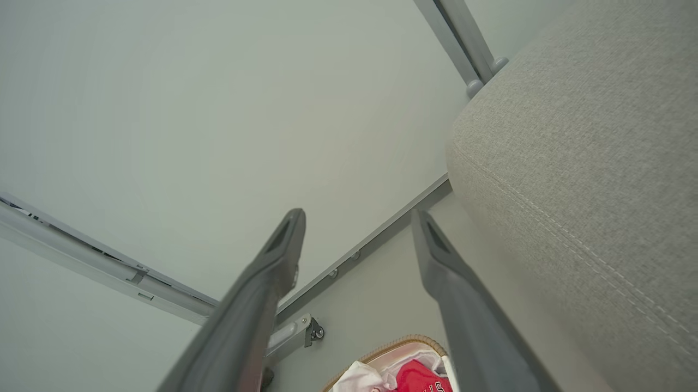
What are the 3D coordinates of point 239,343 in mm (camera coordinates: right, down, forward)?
(-25, 34, 60)

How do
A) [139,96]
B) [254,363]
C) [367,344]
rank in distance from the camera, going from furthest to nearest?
[367,344] → [139,96] → [254,363]

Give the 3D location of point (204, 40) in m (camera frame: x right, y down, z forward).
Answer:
(-0.279, -0.302, 0.508)

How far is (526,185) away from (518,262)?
0.273 ft

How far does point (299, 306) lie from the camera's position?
968 millimetres

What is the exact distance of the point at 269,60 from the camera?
1.800 feet

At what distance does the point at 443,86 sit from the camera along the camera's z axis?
620 mm

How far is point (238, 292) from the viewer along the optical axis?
72 mm

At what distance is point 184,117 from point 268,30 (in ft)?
0.852

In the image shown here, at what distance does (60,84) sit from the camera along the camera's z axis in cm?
49.0

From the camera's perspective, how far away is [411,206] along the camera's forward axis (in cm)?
77.5

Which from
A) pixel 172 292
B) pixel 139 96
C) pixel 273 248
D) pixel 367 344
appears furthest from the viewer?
pixel 172 292

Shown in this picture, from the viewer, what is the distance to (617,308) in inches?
6.50

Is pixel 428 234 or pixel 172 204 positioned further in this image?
pixel 172 204

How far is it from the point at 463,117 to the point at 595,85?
16.4cm

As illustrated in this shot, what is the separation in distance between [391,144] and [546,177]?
1.530ft

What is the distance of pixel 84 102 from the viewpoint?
0.516 meters

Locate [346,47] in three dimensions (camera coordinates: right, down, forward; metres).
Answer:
(-0.006, -0.311, 0.558)

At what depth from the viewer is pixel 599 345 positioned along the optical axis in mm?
189

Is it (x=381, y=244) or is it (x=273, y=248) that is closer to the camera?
(x=273, y=248)

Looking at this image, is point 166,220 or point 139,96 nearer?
point 139,96

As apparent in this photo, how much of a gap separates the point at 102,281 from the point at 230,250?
0.296 m

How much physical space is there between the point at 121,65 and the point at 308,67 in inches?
14.29
